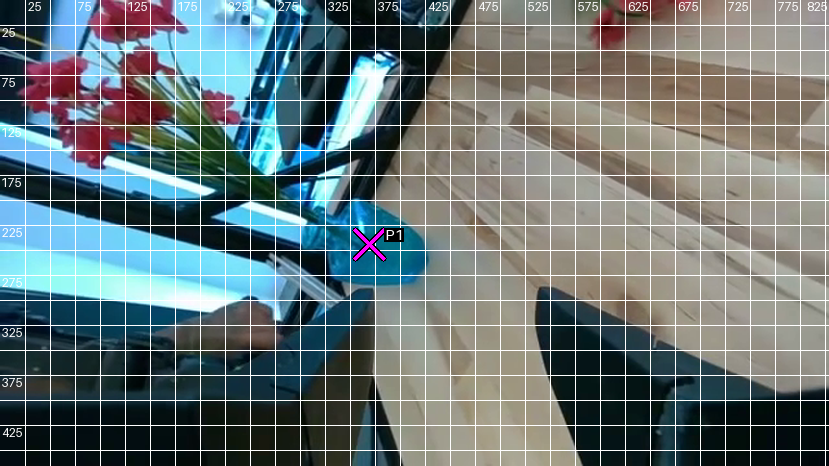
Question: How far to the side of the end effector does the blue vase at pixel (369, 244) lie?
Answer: 2.5 inches to the left.

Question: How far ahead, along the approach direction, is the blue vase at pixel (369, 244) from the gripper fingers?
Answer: 11.6 inches more.

